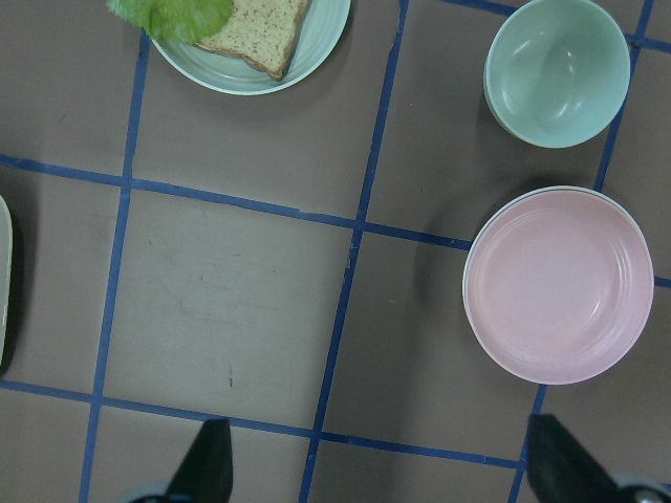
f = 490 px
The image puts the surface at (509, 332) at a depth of twenty-one inches.
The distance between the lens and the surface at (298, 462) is twenty-two inches.
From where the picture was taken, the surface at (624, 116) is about twenty inches away.
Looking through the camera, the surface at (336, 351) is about twenty-one inches away.
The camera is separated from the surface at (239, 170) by twenty inches.
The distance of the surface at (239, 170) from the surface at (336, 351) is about nine inches.
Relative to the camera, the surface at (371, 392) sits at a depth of twenty-one inches.
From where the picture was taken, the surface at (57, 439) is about twenty-one inches away.
